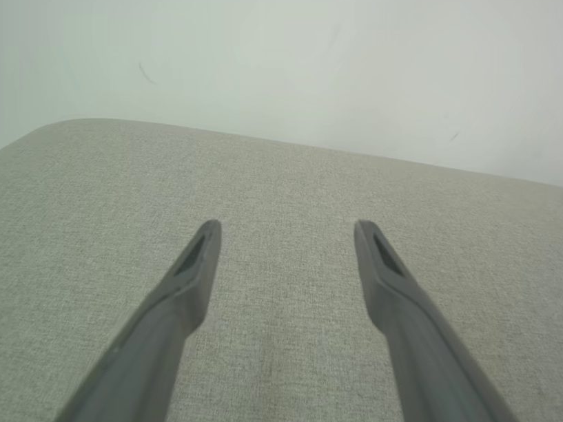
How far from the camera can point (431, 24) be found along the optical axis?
50.9 cm

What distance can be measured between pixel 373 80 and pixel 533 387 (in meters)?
0.488

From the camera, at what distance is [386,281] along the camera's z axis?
79 millimetres

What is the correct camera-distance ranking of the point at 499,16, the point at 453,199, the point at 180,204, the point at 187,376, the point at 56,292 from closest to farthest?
1. the point at 187,376
2. the point at 56,292
3. the point at 180,204
4. the point at 453,199
5. the point at 499,16

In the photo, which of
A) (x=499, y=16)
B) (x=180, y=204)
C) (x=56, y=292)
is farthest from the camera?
(x=499, y=16)

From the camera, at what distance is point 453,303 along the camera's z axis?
0.246 meters

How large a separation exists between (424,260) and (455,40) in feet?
1.418

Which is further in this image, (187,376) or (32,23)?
(32,23)

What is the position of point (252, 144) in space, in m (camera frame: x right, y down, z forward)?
(-0.038, -0.087, 0.431)

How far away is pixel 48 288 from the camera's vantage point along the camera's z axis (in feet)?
0.710

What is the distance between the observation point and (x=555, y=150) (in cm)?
62.7

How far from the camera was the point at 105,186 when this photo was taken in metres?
0.308

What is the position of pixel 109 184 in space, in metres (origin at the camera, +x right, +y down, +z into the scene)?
(-0.161, -0.025, 0.310)

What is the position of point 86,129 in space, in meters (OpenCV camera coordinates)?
(-0.246, -0.103, 0.415)

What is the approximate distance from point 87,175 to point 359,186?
27.4 cm

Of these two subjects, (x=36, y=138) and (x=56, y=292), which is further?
(x=36, y=138)

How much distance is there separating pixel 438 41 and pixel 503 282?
16.71 inches

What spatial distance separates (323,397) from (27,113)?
0.718m

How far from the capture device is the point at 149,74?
1.861ft

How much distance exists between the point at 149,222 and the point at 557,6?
0.665 m

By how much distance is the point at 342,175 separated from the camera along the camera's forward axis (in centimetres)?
37.9

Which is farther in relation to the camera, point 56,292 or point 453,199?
point 453,199

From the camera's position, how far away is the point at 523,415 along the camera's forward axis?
195mm
